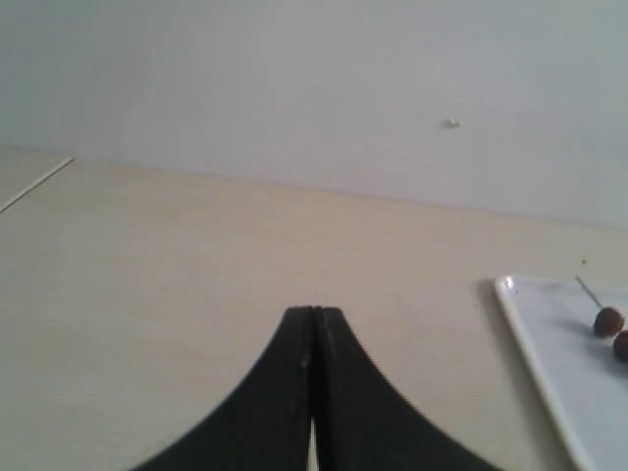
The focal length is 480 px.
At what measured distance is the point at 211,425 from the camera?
2.71 inches

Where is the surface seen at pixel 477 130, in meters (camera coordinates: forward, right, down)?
(0.639, 0.217, -0.108)

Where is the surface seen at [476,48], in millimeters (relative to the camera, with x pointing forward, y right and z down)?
(589, 198, -199)

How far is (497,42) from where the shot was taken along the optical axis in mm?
584

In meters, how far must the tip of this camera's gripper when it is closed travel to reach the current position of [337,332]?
0.021

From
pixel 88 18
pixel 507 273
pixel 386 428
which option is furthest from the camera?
pixel 88 18

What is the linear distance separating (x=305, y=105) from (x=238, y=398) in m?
0.585

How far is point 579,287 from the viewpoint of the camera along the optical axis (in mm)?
527

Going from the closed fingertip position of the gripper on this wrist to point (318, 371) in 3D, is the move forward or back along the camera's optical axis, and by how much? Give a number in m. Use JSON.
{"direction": "back", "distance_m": 0.025}

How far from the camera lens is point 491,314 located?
1.568 ft

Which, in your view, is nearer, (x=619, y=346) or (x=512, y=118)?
(x=619, y=346)

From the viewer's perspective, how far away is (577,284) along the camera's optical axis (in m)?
0.546

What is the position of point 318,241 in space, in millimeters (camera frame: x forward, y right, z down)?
(566, 7, 34)

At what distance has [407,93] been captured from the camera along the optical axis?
0.620 m

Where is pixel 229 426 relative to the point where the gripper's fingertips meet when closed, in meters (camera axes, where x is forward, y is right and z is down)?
(-0.051, -0.013, -0.002)

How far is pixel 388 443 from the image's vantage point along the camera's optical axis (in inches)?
2.53

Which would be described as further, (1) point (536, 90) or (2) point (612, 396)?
(1) point (536, 90)

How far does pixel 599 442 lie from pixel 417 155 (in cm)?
39.9

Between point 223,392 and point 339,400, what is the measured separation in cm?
30.6

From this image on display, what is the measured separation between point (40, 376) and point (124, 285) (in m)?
0.115

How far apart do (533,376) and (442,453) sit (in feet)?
1.302

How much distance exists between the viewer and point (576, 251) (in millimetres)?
616

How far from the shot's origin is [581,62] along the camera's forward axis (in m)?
0.588

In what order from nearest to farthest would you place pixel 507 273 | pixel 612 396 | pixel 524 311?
pixel 612 396, pixel 524 311, pixel 507 273

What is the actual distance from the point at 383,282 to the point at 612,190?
1.267 ft

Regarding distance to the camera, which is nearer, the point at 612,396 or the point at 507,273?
the point at 612,396

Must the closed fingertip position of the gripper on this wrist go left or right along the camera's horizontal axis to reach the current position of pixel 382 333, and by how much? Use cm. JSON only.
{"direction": "right", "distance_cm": 6.1}
